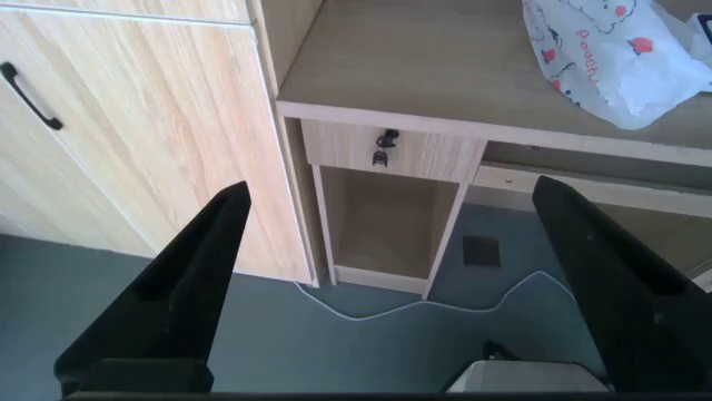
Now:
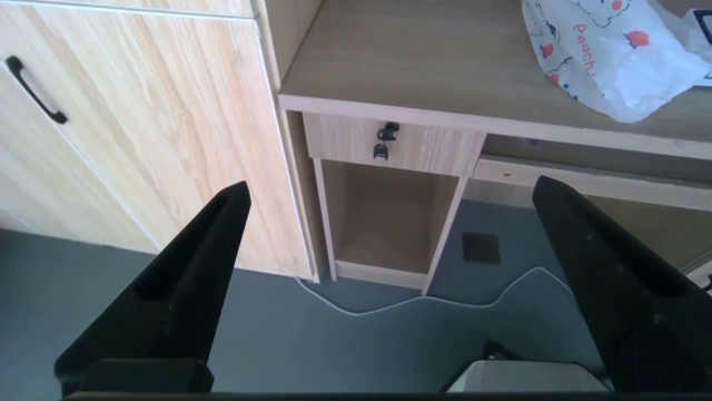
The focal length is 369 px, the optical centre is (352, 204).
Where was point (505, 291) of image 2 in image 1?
[506, 295]
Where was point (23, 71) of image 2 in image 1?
[17, 78]
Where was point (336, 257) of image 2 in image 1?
[335, 262]
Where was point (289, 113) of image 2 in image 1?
[287, 119]
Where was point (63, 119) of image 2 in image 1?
[59, 125]
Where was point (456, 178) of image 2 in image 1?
[457, 185]
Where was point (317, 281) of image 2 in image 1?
[317, 285]
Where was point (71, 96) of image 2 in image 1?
[66, 102]
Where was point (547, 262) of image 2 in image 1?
[549, 265]
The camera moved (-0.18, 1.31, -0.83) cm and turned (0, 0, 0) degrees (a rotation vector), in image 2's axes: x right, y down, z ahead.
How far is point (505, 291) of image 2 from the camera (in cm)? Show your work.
Same point in image 1: (506, 295)
Lens distortion: small
Corrected for the turn = (506, 295) rotated by (0, 0, 0) degrees = (506, 295)
Parallax in y = 295 − 291 = 4 px, too small to triangulate
Estimated depth ≈ 113.9 cm
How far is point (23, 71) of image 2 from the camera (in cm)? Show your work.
Same point in image 1: (17, 78)
Lens distortion: small
Corrected for the turn = (17, 78) rotated by (0, 0, 0) degrees = (17, 78)
Parallax in y = 78 − 71 = 7 px, too small to triangulate
Estimated depth ≈ 60.4 cm
